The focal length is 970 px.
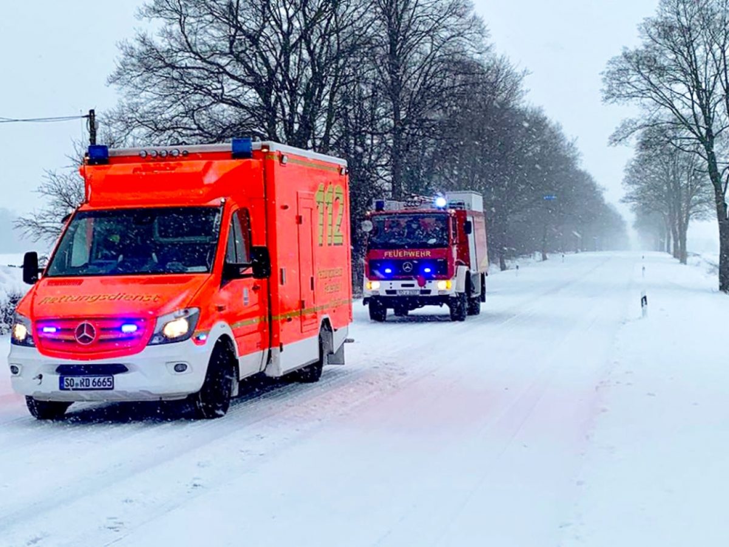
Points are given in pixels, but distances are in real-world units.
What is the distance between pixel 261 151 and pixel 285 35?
74.9 ft

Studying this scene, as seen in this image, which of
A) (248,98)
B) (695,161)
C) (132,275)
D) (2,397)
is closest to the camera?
(132,275)

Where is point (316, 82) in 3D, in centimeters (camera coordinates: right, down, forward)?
(-161, -644, 3278)

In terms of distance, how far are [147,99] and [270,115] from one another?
3998mm

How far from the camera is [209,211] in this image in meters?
10.2

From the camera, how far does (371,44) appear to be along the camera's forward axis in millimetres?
33094

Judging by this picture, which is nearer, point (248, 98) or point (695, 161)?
point (248, 98)

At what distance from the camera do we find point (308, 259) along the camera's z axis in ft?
39.8

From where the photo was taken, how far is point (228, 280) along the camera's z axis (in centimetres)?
995

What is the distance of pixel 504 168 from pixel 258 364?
4192 cm

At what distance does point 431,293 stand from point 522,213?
43414 mm

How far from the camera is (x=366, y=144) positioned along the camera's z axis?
1384 inches

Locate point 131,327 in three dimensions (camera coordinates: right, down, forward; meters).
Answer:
(-2.17, 0.51, 9.02)

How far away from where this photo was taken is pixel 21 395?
11859 millimetres

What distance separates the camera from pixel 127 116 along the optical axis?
31.0 meters

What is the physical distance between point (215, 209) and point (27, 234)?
24514 mm

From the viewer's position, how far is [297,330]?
38.4 feet

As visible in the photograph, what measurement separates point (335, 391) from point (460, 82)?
28.0 metres

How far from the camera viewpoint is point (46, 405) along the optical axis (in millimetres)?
9664

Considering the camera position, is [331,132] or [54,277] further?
[331,132]

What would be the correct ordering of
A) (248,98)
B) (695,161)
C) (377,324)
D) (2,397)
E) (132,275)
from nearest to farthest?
(132,275)
(2,397)
(377,324)
(248,98)
(695,161)

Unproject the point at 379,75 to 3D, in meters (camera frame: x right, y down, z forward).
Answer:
(0.57, -7.54, 36.84)

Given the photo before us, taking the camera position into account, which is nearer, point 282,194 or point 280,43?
point 282,194
